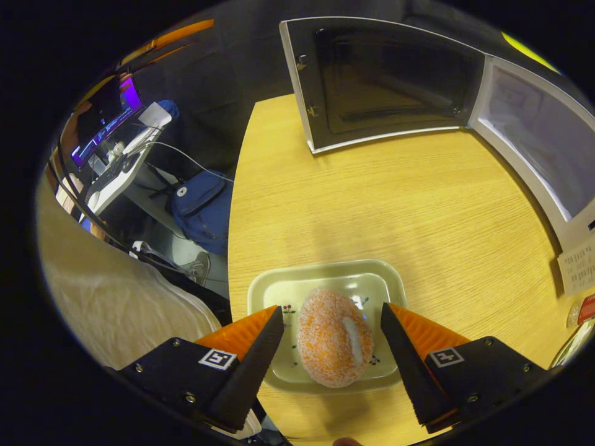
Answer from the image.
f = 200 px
Calculate the distance from the pale square plate seen at [281, 288] to the wooden table seen at [405, 204].
170 millimeters
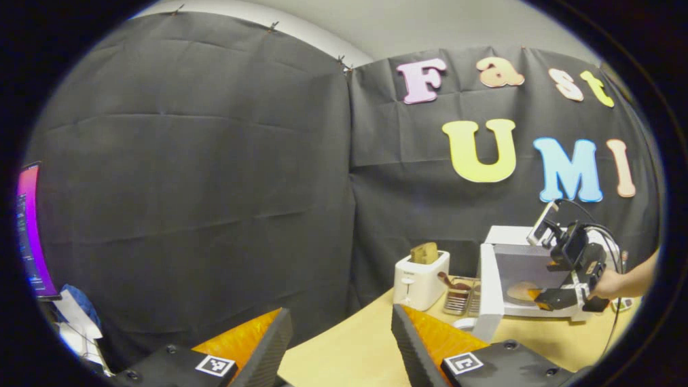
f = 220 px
Calculate the distance from the toaster seen at [420, 280] to the door seen at [488, 290].
339 millimeters
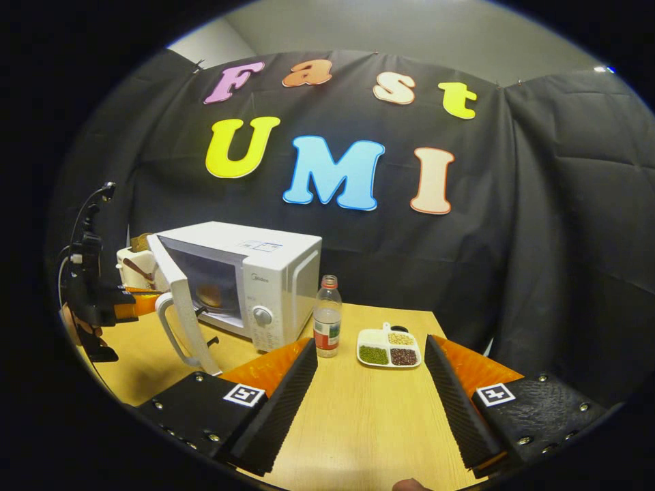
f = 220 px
Calculate the distance from the spot at [437, 342] to the microwave seen at [267, 273].
311 millimeters
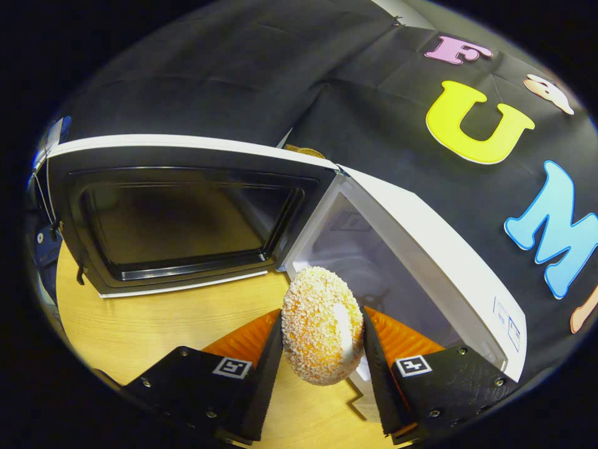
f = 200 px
Calculate the distance from the microwave door seen at [183, 215] to the bench seen at [170, 324].
177 millimeters
